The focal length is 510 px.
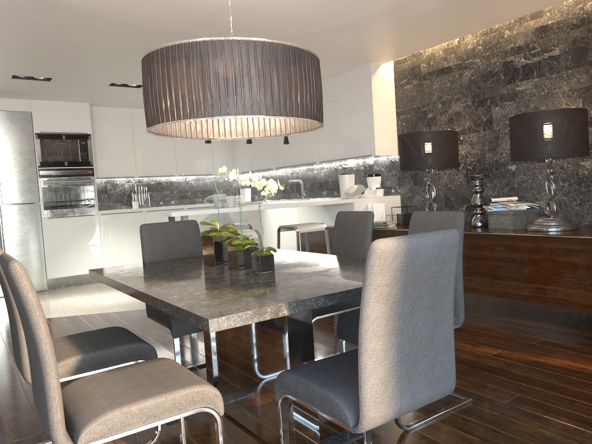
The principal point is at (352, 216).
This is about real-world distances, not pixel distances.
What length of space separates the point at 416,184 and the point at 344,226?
104 inches

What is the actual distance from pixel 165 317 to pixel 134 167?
547cm

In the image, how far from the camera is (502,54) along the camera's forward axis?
187 inches

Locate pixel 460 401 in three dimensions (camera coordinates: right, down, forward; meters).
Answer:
(0.54, 0.92, 2.55)

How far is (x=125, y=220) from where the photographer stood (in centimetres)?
731

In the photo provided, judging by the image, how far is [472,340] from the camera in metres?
3.56

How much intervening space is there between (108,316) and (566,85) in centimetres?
473

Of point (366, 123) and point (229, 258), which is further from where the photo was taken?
point (366, 123)

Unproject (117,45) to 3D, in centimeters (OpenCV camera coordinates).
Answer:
(-208, -153, 452)

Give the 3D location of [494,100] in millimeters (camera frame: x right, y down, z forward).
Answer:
(1362, -1112, 4872)

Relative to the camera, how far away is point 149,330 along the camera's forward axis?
14.3 feet

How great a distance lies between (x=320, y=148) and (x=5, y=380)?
13.9ft

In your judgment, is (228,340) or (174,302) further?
(228,340)

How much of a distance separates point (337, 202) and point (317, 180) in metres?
1.91

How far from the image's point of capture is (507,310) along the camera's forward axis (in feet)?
13.6

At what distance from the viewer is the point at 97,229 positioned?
7090 millimetres

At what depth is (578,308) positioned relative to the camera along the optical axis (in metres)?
3.63

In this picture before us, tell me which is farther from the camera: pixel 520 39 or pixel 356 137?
pixel 356 137

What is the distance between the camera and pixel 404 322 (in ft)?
4.94

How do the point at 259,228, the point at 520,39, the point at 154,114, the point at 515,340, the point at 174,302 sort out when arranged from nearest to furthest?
the point at 174,302
the point at 154,114
the point at 515,340
the point at 520,39
the point at 259,228

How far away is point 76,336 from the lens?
2397 mm

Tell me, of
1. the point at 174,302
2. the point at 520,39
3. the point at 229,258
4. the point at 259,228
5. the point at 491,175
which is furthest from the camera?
the point at 259,228

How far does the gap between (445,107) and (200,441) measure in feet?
13.4
